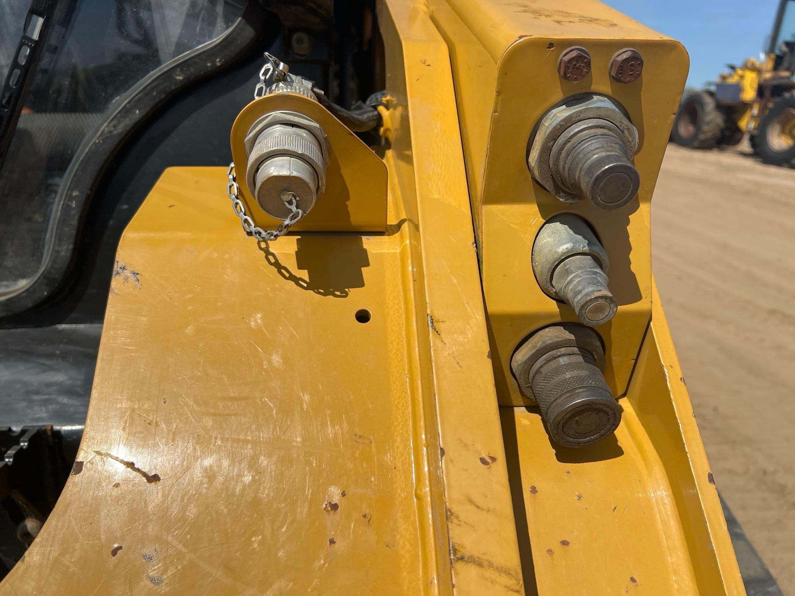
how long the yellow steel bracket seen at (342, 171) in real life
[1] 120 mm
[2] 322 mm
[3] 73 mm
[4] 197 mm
1
